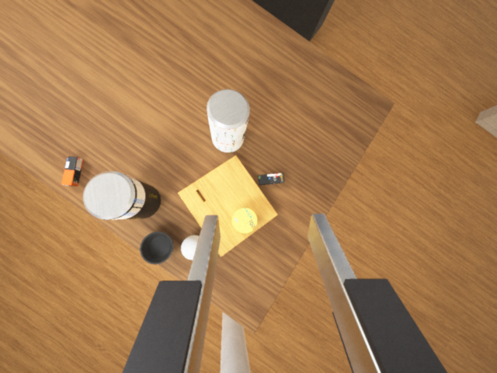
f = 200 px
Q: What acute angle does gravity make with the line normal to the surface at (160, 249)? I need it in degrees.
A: 0°
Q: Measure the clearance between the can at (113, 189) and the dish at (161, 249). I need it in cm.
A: 3 centimeters
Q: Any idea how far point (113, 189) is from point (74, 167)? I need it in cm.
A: 17 centimeters
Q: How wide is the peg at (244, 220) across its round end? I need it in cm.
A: 4 centimeters
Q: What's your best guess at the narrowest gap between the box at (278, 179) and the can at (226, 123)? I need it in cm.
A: 7 centimeters
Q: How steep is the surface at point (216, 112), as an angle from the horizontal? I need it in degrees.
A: 0°
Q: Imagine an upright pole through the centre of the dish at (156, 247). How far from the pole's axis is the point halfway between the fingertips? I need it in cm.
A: 16 centimeters
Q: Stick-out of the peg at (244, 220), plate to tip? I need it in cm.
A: 3 centimeters
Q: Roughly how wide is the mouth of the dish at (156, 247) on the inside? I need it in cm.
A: 5 centimeters
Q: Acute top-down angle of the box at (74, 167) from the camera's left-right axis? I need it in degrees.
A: 86°
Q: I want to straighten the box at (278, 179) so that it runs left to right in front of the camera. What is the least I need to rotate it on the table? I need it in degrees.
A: 6°
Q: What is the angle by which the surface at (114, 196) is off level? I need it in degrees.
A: 0°
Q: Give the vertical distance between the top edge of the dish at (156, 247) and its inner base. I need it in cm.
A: 2 centimeters
